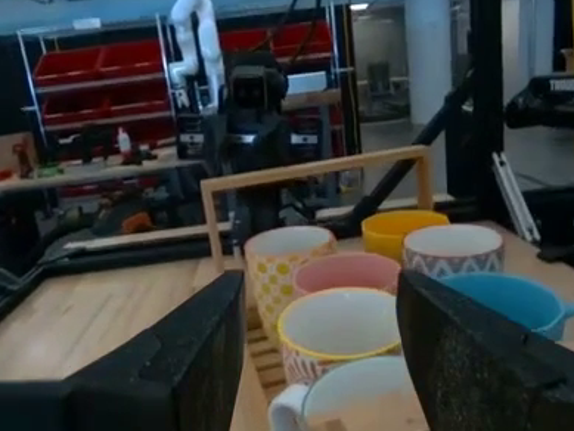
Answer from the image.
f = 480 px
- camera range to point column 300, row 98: 294.7 cm
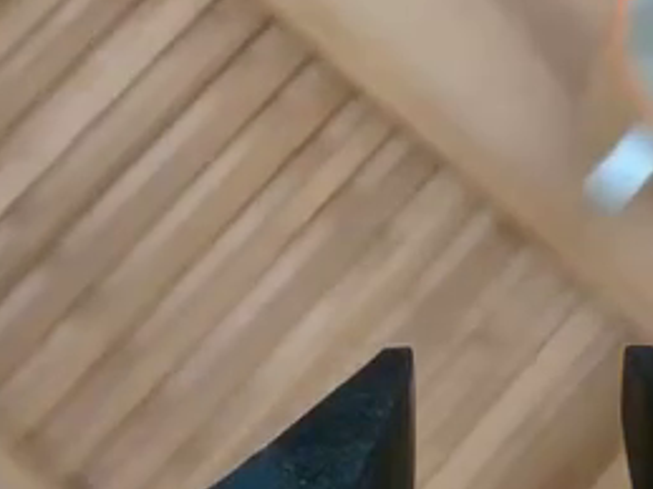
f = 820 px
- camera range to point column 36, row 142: 41.0 cm
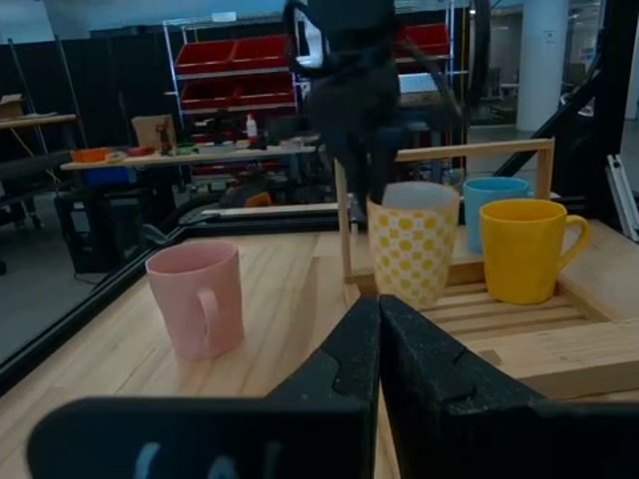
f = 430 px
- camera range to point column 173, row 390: 39.4 cm
